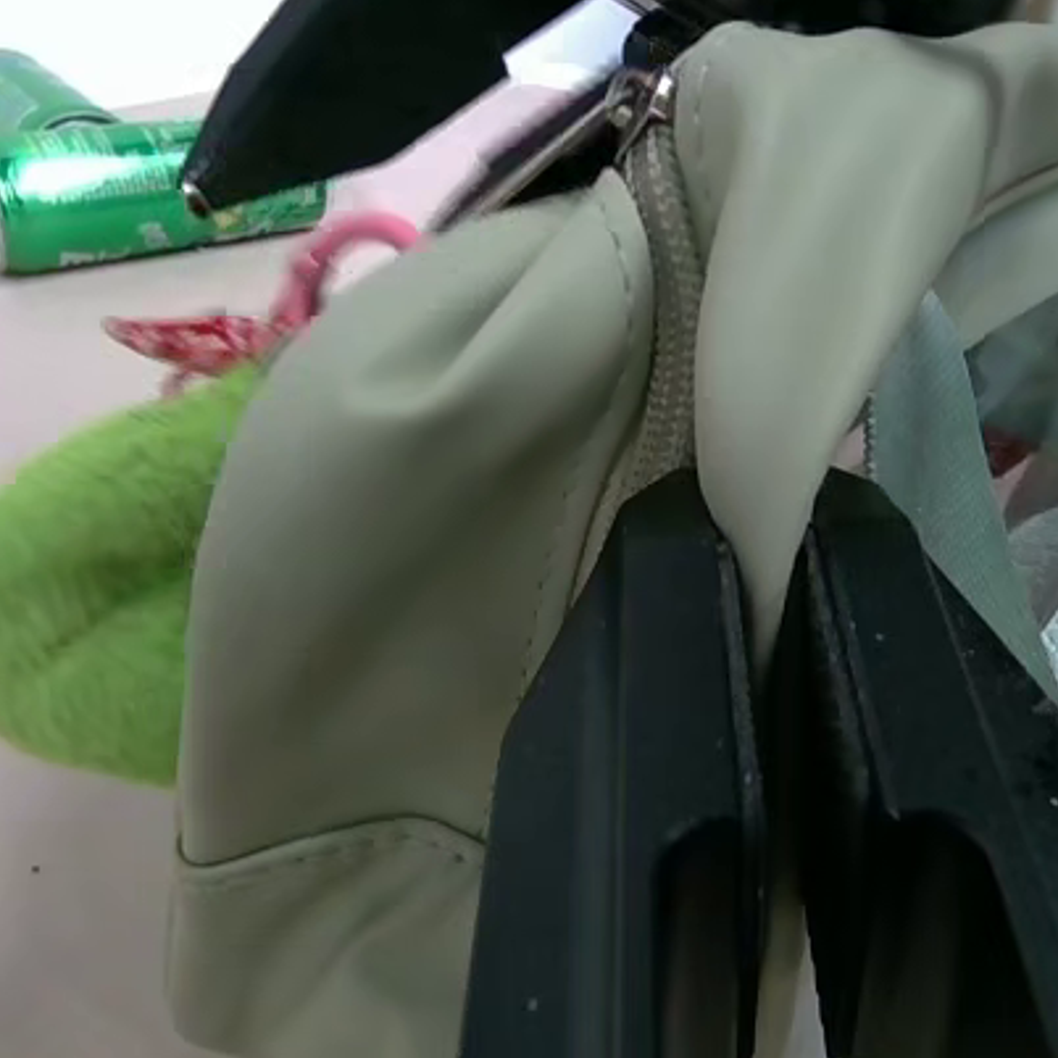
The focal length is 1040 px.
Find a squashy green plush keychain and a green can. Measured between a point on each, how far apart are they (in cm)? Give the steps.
Squashy green plush keychain: at (64, 575), depth ≈ 10.6 cm
Green can: at (88, 193), depth ≈ 41.0 cm
Difference across the image ≈ 20.0 cm
Depth difference = 41.0 - 10.6 = 30.4 cm
Straight-line distance = √(difference across the image² + depth difference²) = √(20.0² + 30.4²) = 36.4 cm
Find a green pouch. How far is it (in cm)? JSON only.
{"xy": [854, 206], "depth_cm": 9.2}
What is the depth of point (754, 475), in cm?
8.0
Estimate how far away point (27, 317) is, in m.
0.387
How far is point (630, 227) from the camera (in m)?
0.099
